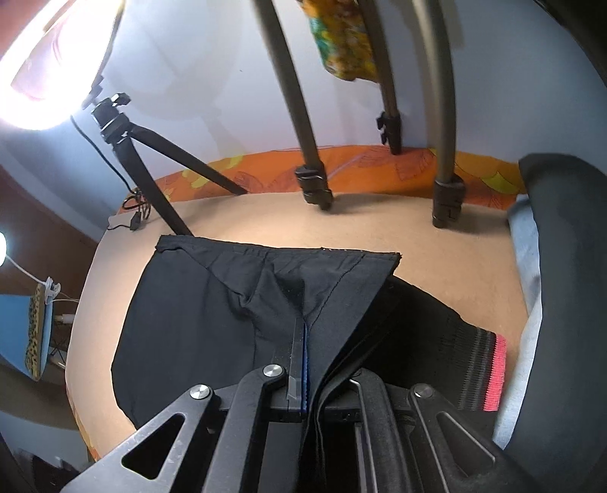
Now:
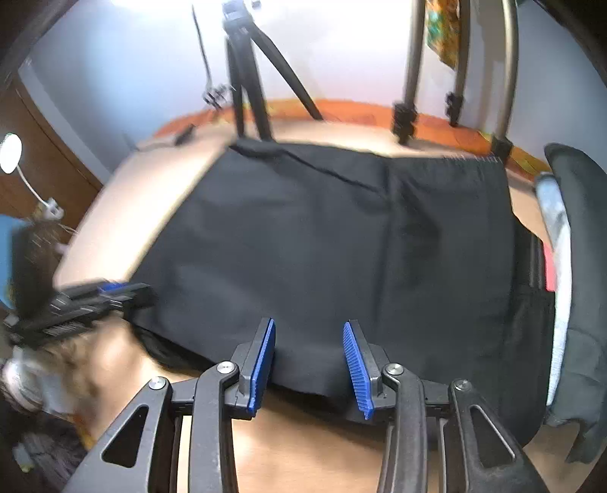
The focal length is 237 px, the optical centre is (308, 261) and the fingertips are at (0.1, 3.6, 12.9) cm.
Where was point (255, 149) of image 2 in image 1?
[168, 251]
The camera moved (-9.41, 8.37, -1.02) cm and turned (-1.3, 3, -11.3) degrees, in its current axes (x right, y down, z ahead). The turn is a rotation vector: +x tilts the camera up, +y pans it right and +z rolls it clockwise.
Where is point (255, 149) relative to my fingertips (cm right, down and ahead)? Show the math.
In image 1: (168, 251)
Lens distortion: too large to triangulate
Estimated depth ≈ 24.3 cm
Right of the camera ≈ -6.0 cm
Down from the camera ≈ -12.7 cm
From the fingertips = (right, down, depth) - fingertips = (-6.0, -12.7, 24.3) - (0.1, 3.6, 12.9) = (-6.1, -16.3, 11.4) cm
Would closing now pinch that exact spot? no
